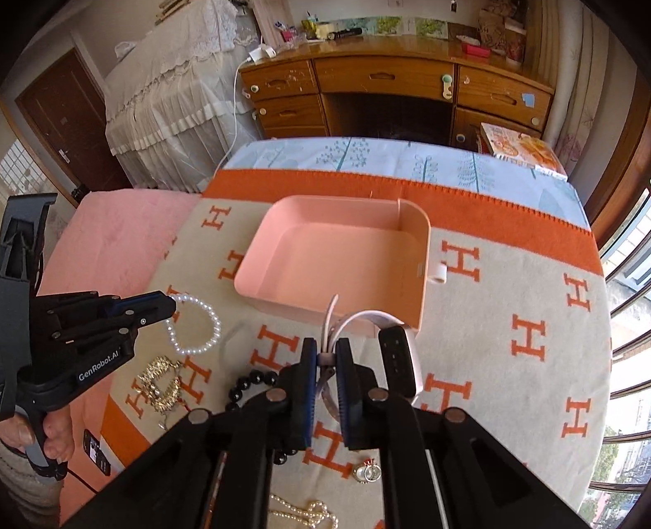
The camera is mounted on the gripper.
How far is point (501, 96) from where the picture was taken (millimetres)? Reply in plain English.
Point (501, 96) appears at a camera distance of 523 millimeters.
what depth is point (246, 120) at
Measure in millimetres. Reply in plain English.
The camera depth at point (246, 120) is 1056 millimeters.
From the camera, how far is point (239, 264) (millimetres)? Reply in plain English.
In camera coordinates, point (239, 264) has a depth of 309 millimeters.
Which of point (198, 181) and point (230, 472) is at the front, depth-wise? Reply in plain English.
Looking at point (198, 181) and point (230, 472), what sits nearer the lens is point (230, 472).
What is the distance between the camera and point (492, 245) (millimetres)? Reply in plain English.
The camera is separated from point (492, 245) by 249 millimeters.
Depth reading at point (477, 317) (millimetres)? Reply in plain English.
From the lens, point (477, 317) is about 215 millimeters away.
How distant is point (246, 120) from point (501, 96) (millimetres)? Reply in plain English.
Measured point to point, point (501, 96) and point (246, 120) are 1092 millimeters apart.
